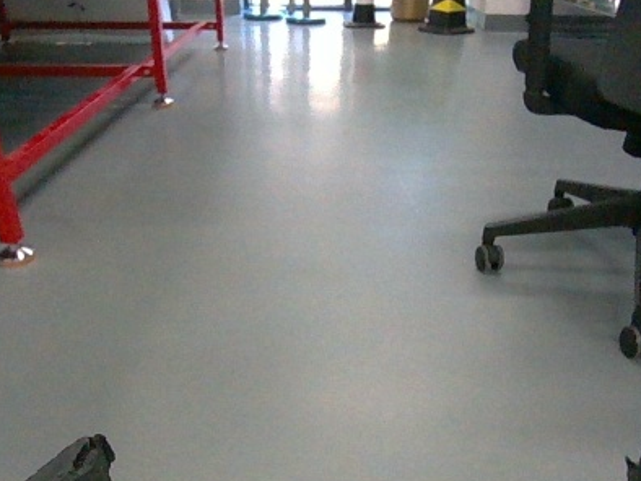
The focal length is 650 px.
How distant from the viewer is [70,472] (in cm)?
8.7

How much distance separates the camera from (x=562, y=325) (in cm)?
121.8

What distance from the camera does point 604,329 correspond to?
1.209 metres

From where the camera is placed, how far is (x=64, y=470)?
87 mm

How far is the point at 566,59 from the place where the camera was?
1221mm

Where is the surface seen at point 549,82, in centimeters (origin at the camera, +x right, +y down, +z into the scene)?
(42.8, -29.5, 126.4)

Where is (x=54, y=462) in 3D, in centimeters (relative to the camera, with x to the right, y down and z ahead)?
(-3.8, 3.2, 9.0)

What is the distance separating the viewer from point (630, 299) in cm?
130.7

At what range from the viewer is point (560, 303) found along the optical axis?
1296 millimetres

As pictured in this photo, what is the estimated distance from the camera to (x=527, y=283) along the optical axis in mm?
1366

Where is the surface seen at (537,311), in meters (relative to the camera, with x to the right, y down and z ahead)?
(0.420, 0.138, 1.261)

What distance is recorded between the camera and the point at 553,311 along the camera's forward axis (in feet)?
4.140
